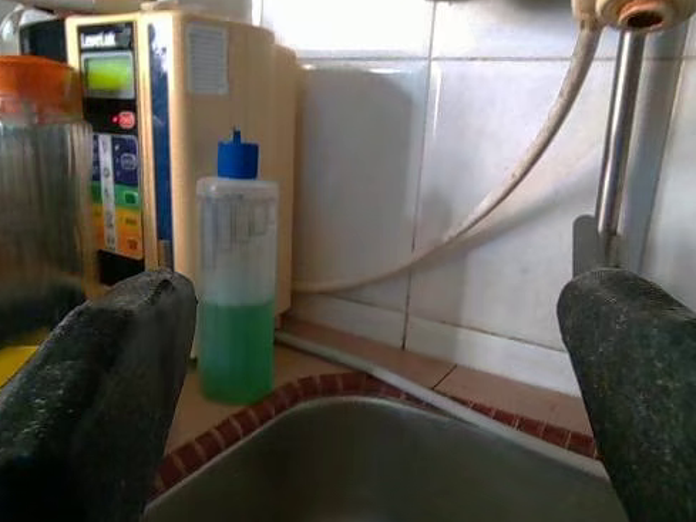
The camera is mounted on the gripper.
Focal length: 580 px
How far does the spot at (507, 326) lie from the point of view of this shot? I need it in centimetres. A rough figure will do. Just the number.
52
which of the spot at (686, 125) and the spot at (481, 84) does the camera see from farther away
spot at (481, 84)
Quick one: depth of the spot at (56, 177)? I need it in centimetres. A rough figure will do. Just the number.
45
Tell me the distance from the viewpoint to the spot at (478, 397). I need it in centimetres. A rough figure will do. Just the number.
48
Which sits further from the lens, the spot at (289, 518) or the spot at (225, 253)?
spot at (289, 518)
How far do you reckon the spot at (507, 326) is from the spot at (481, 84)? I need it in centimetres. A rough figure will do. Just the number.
21
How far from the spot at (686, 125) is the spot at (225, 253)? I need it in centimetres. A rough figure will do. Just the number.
35
